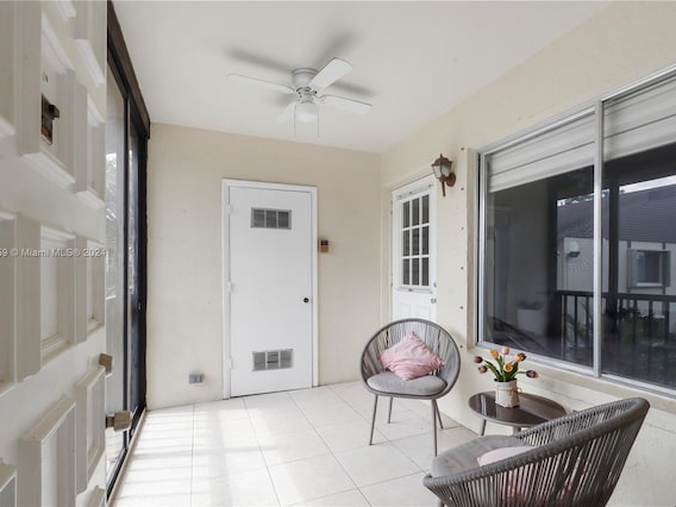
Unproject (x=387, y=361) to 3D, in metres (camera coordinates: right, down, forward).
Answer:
(0.39, 0.86, 2.80)

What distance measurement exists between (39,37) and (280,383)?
3.51 m

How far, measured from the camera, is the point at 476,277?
274cm

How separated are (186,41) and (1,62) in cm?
200

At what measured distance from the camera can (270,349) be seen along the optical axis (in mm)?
3538

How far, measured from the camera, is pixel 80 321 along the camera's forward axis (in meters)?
0.64

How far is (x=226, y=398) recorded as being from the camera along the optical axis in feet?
11.0

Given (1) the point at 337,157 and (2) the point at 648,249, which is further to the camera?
(1) the point at 337,157

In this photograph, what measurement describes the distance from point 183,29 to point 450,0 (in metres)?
1.44

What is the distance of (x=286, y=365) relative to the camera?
11.8 ft

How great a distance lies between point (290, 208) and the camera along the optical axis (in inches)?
143

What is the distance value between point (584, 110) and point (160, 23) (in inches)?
95.2

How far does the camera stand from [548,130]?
2261 millimetres

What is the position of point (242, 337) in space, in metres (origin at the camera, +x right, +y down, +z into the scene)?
(-0.94, 0.83, 3.43)

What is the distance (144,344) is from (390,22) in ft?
10.3

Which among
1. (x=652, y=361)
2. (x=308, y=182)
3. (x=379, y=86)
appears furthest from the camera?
(x=308, y=182)

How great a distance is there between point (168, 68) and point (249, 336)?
2362mm

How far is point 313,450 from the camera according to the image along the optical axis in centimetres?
242

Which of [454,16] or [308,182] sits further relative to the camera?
[308,182]

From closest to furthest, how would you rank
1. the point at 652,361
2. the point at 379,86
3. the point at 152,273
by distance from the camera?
the point at 652,361 → the point at 379,86 → the point at 152,273

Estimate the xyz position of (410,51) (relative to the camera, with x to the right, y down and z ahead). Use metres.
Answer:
(0.45, -1.25, 2.18)

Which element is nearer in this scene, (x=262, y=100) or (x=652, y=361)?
(x=652, y=361)

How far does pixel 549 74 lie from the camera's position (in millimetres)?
2137
